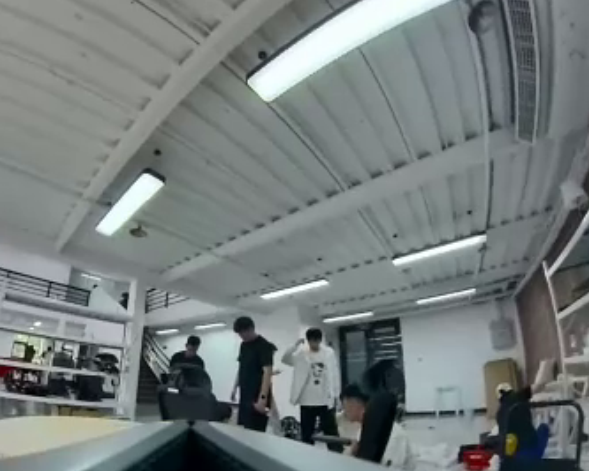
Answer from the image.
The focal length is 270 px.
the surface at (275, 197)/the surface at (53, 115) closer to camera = The surface at (53, 115)
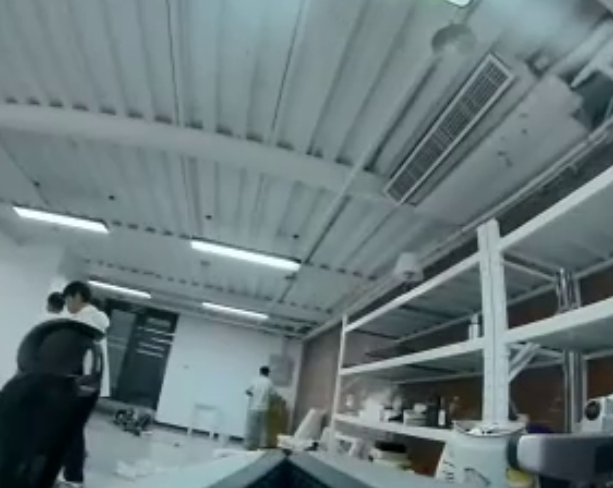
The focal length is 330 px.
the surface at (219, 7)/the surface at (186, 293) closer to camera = The surface at (219, 7)
